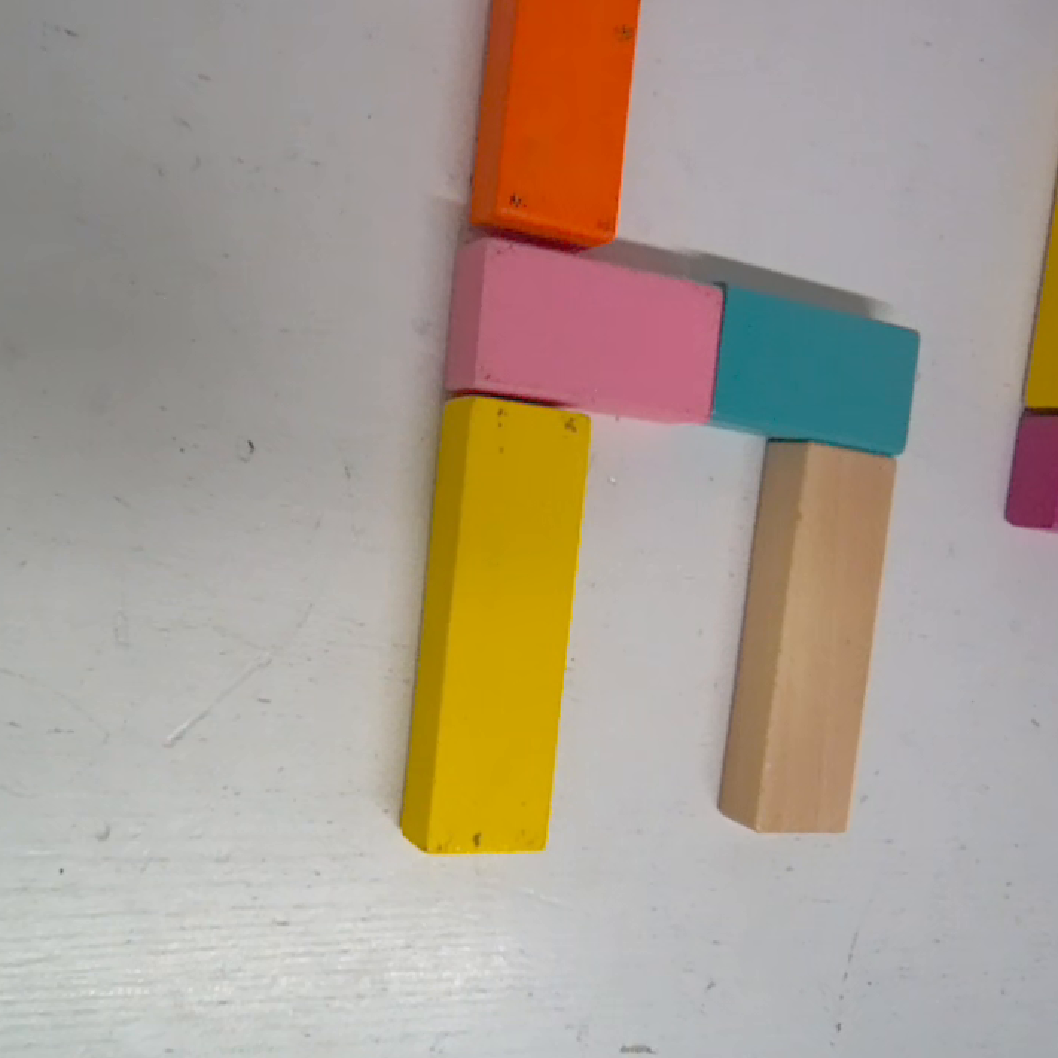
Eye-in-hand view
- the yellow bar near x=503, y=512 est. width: 0.031 metres
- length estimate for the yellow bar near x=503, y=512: 0.089 metres
